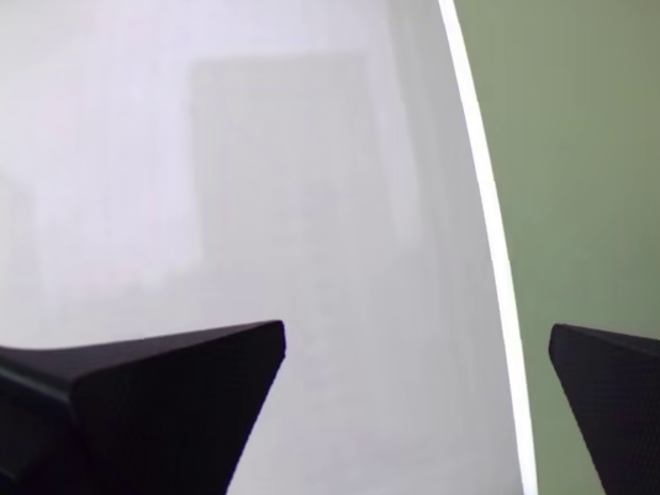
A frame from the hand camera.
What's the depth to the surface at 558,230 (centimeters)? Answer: About 56.9 centimeters
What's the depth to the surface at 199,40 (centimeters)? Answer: About 45.6 centimeters
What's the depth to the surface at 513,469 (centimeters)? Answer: About 52.7 centimeters
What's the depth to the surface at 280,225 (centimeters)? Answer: About 47.3 centimeters
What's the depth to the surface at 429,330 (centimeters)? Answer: About 51.0 centimeters
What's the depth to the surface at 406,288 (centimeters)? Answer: About 50.6 centimeters
